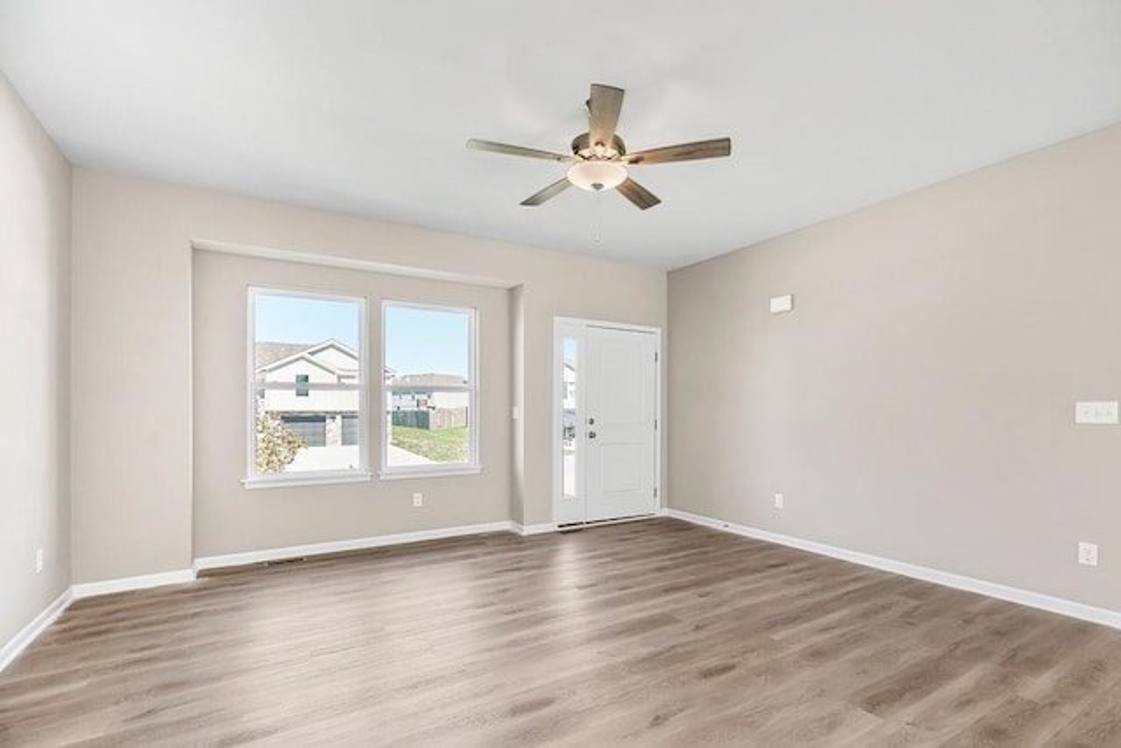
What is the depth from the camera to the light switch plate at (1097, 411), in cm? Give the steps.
Opposite edges: (1074, 412), (1120, 412)
Physical span parallel to the image plane ~ 26.3 cm
Span in the image = 1120 - 1074 = 46 px
Focal length ~ 550 px
Depth = focal length * physical span / span in the image = 550 * 26.3 / 46 = 314.5 cm
